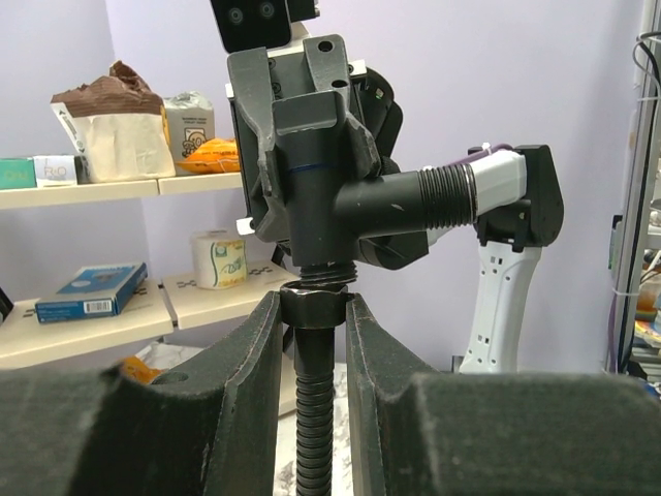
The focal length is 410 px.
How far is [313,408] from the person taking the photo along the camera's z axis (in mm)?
145

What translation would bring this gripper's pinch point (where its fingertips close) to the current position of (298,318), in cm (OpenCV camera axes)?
(-0.5, 0.3, -1.4)

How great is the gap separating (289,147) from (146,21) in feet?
3.09

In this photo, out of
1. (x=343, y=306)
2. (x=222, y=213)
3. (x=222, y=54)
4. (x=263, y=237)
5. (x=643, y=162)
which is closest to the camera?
(x=343, y=306)

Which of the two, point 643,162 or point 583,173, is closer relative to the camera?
point 643,162

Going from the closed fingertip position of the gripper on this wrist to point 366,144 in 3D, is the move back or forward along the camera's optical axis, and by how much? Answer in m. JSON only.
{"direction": "back", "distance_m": 0.018}

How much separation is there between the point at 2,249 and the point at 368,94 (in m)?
0.73

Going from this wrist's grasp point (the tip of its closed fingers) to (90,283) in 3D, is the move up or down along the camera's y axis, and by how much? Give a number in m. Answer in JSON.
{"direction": "down", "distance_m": 0.033}

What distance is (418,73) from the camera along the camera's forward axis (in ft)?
2.46

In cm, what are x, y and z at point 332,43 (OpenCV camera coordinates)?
(-0.1, -11.1, 21.3)

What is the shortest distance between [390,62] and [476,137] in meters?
0.21

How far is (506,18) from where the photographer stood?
68.7 cm

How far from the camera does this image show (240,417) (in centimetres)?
7.2

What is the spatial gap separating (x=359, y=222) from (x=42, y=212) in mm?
848

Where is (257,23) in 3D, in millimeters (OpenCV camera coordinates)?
(-43, -131, 228)

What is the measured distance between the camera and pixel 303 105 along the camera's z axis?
0.13m

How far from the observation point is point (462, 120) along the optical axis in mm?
749

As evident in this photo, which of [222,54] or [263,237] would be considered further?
[222,54]

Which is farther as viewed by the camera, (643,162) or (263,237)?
(643,162)

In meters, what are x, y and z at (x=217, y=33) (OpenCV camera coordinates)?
(-0.237, -0.449, 0.821)

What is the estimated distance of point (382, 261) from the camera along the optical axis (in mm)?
329

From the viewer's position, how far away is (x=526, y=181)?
1.493ft

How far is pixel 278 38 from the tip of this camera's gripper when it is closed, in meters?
0.17

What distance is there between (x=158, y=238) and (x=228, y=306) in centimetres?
46.9

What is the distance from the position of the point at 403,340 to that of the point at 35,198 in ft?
2.35

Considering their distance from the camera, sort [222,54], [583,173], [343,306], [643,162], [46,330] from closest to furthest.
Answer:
[343,306] → [46,330] → [643,162] → [583,173] → [222,54]

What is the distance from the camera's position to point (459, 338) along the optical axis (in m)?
0.87
